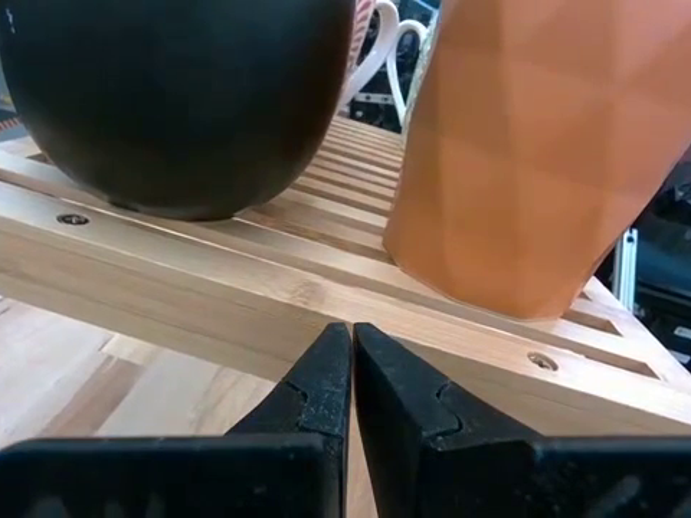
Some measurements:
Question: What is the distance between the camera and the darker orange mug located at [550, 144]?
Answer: 142 mm

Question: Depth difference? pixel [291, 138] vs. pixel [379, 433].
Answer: 66 mm

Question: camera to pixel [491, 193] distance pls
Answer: 152 mm

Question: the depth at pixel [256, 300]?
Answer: 128 mm

